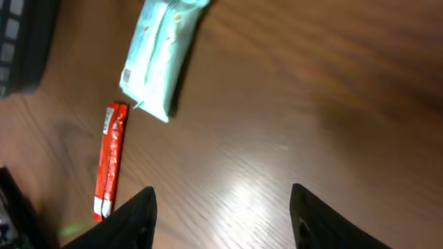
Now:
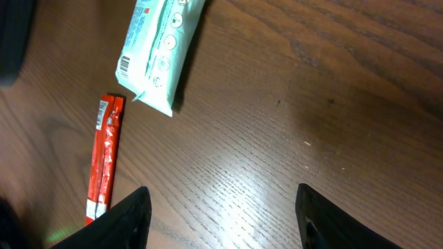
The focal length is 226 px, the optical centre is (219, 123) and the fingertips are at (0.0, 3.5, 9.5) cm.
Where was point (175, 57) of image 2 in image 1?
[170, 70]
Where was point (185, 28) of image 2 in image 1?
[178, 44]
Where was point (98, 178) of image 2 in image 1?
[104, 178]
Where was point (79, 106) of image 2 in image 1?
[89, 113]
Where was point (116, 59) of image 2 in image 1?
[120, 71]
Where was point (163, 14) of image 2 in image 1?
[159, 32]
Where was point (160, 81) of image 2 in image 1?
[157, 91]
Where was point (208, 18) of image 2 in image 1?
[200, 33]
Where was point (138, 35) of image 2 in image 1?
[139, 51]
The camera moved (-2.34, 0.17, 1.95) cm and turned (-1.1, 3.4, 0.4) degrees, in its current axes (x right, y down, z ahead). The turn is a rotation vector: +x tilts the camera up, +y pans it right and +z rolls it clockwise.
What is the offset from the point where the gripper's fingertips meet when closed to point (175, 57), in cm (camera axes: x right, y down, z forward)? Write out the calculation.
Match in image 1: (170, 70)
Lens distortion: small
With the camera's turn undone = (170, 70) rotated by (1.1, -3.4, -0.4) degrees = (155, 65)
Disparity in x = 155 − 175 = -20 px
Pixels from centre = 155 − 219 = -64 px
Depth = (focal length × move right − pixels from centre × move ahead) / disparity = (226 × (-2.34) − (-64) × 1.95) / (-20) = (-528.84 − (-124.8)) / (-20) = -404.04 / (-20) = 20.2 cm
Right of the camera = (x − centre x) × depth / focal length = (175 − 219) × 20.2 / 226 = -3.9 cm
Down from the camera = (y − centre y) × depth / focal length = (57 − 123) × 20.2 / 226 = -5.9 cm
From the fingertips = (right, down, depth) − fingertips = (-3.9, -5.9, 20.2) − (0.0, 3.5, 9.5) = (-3.9, -9.4, 10.7) cm
Would closing now pinch that exact spot? no
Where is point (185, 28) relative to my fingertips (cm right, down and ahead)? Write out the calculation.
Match in image 1: (178, 44)
Lens distortion: small
With the camera's turn undone = (178, 44) rotated by (1.1, -3.4, -0.4) degrees = (163, 38)
Disparity in x = 163 − 185 = -22 px
Pixels from centre = 163 − 219 = -56 px
Depth = (focal length × move right − pixels from centre × move ahead) / disparity = (226 × (-2.34) − (-56) × 1.95) / (-22) = (-528.84 − (-109.2)) / (-22) = -419.64 / (-22) = 19.1 cm
Right of the camera ≈ -2.9 cm
Down from the camera ≈ -8.2 cm
From the fingertips = (right, down, depth) − fingertips = (-2.9, -8.2, 19.1) − (0.0, 3.5, 9.5) = (-2.9, -11.7, 9.6) cm
Would closing now pinch that exact spot? no
